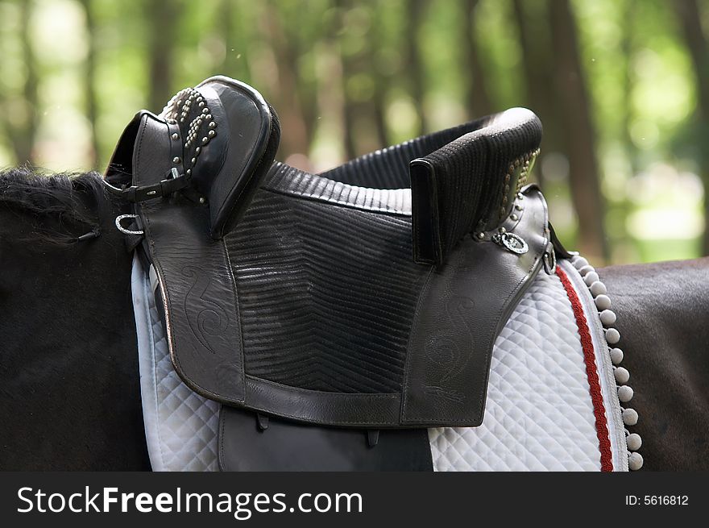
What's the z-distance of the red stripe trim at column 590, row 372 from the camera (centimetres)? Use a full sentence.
From the lens, the red stripe trim at column 590, row 372 is about 150.0 cm away.

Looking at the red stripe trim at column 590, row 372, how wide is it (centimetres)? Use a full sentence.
Measured across, the red stripe trim at column 590, row 372 comes to 1.5 cm.

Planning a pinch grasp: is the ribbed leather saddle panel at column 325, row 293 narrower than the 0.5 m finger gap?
Yes.

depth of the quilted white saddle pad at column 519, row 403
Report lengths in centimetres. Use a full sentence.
From the viewpoint of this photo, the quilted white saddle pad at column 519, row 403 is 147.3 cm away.

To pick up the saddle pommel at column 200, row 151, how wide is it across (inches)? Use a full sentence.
Edge to edge, the saddle pommel at column 200, row 151 spans 9.3 in.

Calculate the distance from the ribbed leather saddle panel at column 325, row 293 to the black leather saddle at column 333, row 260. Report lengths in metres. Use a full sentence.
The vector from the ribbed leather saddle panel at column 325, row 293 to the black leather saddle at column 333, row 260 has a length of 0.050 m.

